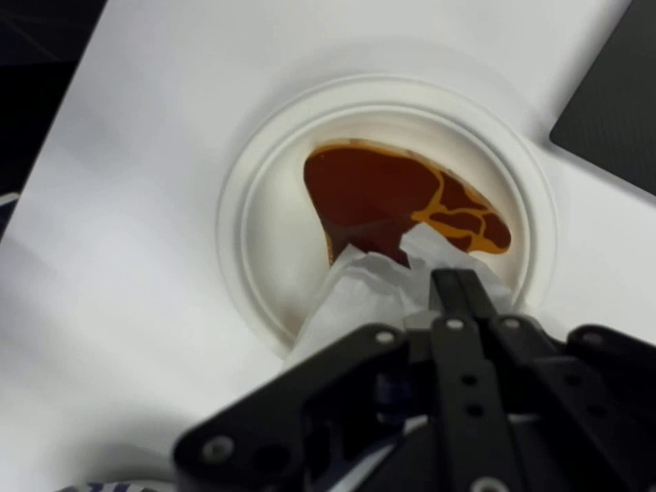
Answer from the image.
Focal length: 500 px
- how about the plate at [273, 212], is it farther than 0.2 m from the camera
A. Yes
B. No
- A
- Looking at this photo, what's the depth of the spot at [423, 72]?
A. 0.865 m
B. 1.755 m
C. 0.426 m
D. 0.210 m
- D
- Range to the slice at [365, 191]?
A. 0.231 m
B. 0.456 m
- A
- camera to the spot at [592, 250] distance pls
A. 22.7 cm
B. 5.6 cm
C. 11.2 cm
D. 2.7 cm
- A
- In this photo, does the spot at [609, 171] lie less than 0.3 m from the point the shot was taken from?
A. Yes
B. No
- A
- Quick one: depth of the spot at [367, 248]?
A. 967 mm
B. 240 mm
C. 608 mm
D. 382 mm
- B
